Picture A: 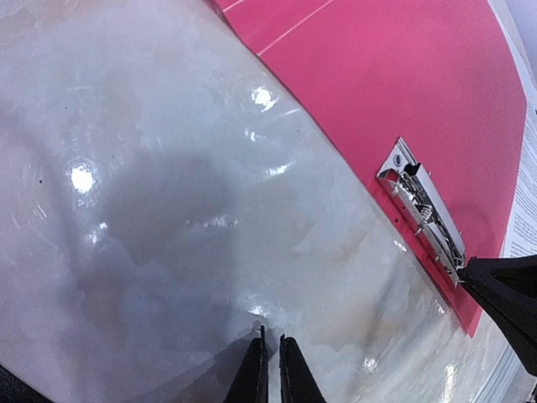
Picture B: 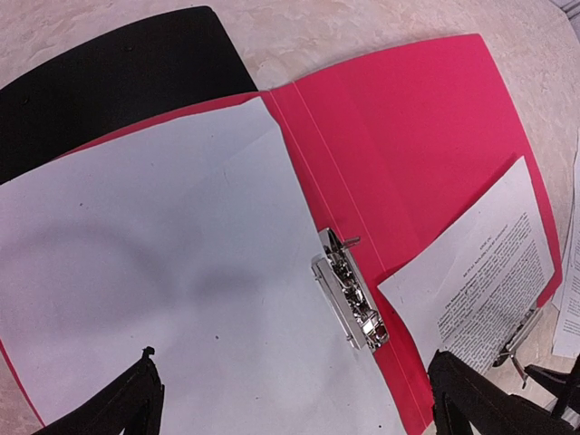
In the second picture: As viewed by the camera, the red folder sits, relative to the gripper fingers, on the right.
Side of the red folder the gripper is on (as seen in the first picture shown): left
